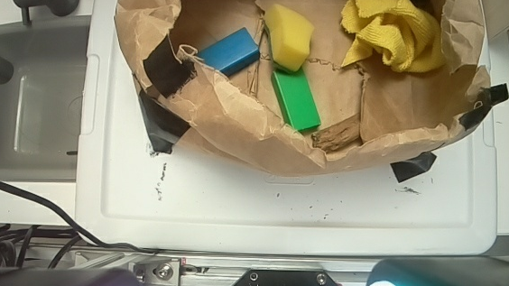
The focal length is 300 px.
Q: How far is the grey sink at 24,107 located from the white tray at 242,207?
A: 278 millimeters.
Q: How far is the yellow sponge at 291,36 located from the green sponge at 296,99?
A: 53 millimeters.
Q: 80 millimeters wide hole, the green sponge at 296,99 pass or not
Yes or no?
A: Yes.
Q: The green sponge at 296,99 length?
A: 58 millimeters.
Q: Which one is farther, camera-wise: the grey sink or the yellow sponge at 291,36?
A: The grey sink.
